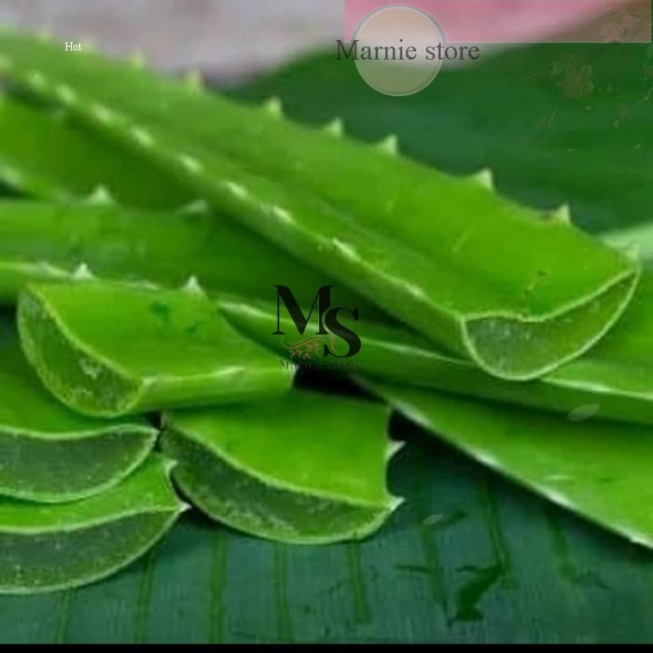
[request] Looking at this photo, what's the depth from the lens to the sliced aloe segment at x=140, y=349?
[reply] The camera is separated from the sliced aloe segment at x=140, y=349 by 48.5cm.
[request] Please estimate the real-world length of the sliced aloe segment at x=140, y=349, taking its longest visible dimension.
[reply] From one end to the other, the sliced aloe segment at x=140, y=349 is roughly 7.5cm.
